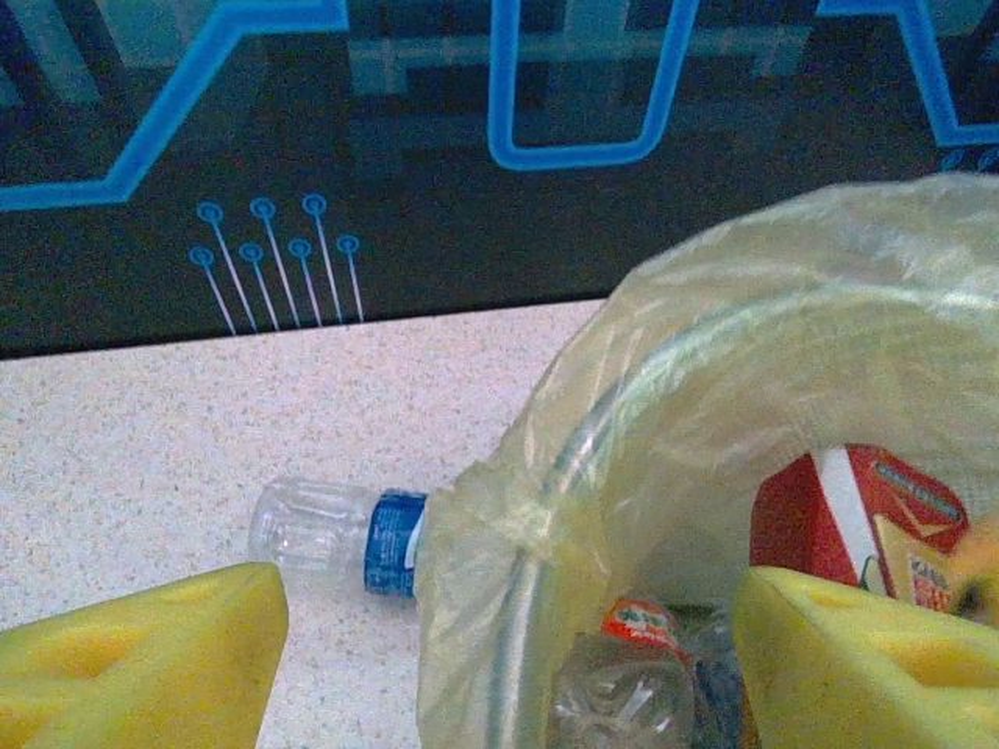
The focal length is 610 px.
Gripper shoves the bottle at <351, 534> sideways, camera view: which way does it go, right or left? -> left
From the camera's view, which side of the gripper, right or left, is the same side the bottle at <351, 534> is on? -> left
